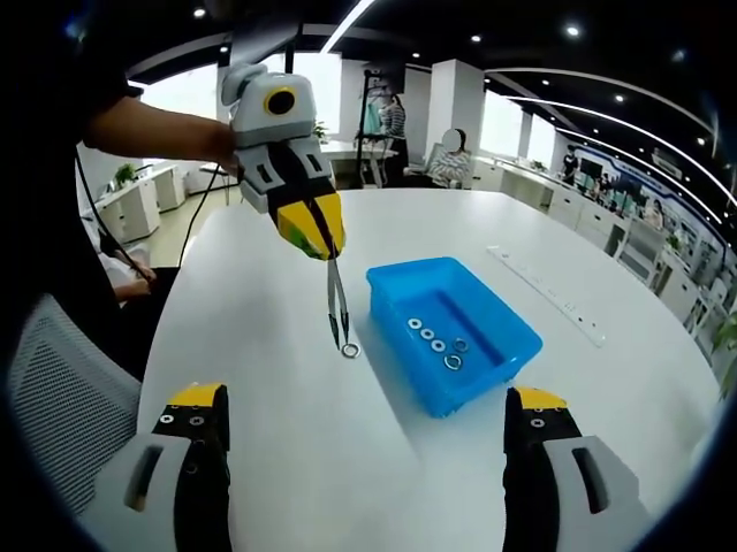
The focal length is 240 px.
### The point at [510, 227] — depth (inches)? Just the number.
23.1

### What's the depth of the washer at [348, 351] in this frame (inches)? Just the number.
9.4

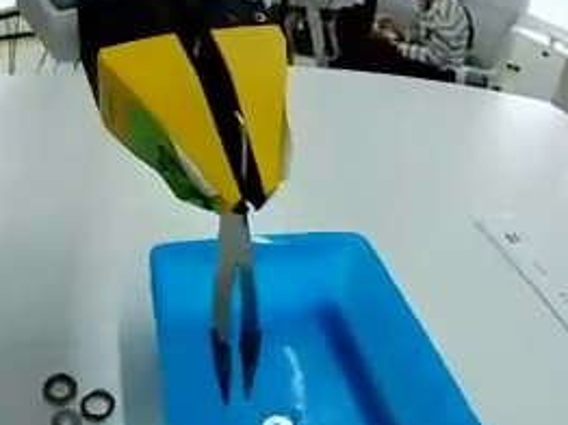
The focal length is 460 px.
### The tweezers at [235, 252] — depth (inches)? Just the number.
4.7

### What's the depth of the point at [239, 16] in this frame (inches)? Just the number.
4.8

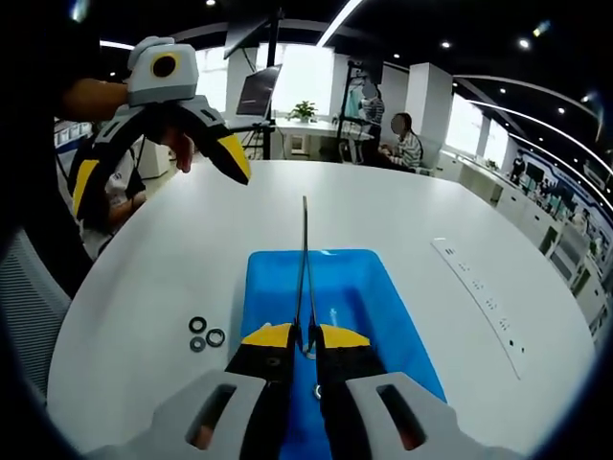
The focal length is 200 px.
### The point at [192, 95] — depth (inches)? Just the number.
5.8

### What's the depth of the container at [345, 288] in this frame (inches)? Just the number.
8.3

